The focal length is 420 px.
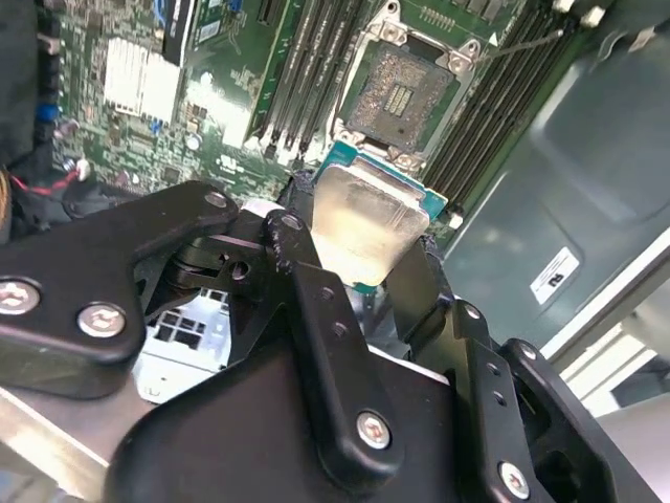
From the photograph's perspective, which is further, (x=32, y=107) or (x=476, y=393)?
(x=32, y=107)

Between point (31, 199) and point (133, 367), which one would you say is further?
point (31, 199)

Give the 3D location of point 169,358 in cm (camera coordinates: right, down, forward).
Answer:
(-12.2, 8.1, 30.8)

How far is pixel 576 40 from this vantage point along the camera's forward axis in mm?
250

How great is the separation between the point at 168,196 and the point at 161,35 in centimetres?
20.8

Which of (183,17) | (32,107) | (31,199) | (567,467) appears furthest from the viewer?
(31,199)

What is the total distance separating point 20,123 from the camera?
24.7 cm

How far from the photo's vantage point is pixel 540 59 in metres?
0.257

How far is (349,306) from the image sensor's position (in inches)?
3.40

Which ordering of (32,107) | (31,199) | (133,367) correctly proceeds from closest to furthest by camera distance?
1. (133,367)
2. (32,107)
3. (31,199)

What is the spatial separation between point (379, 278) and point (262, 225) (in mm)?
59

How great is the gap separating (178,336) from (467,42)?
0.931ft

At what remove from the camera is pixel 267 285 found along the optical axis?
0.100 meters

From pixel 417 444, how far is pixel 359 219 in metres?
0.085

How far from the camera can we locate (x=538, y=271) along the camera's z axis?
232mm

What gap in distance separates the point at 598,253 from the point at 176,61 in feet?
0.734

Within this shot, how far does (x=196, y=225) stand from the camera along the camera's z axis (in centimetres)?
9.2

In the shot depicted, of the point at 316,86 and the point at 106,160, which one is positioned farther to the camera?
the point at 106,160

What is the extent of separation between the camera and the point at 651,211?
0.177 m

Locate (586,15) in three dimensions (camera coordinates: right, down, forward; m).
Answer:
(0.143, -0.132, 0.231)

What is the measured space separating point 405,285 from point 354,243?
0.076ft

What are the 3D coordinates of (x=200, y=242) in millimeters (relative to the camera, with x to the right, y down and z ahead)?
(-31, -2, 98)

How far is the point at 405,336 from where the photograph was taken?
13.1 centimetres
